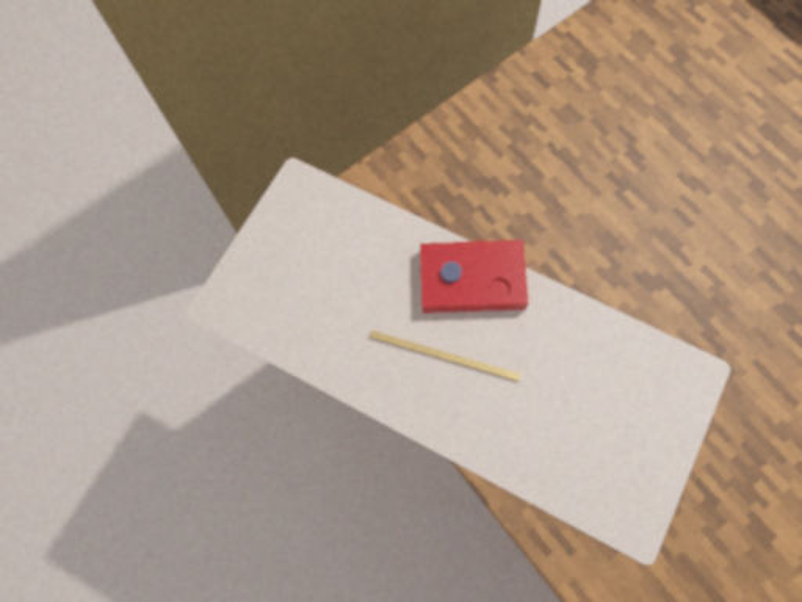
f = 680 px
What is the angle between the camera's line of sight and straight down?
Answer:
~19 degrees
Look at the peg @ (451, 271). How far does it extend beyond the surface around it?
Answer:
~0.8 cm
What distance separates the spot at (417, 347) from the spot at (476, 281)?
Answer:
~10.6 cm
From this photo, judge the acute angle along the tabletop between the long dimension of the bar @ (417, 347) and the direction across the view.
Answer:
~17 degrees
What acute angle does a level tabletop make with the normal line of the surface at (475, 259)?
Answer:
~90 degrees
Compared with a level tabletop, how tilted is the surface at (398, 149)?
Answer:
~0 degrees
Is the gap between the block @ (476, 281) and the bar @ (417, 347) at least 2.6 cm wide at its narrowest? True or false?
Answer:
True
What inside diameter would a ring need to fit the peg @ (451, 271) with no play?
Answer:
~2.4 cm
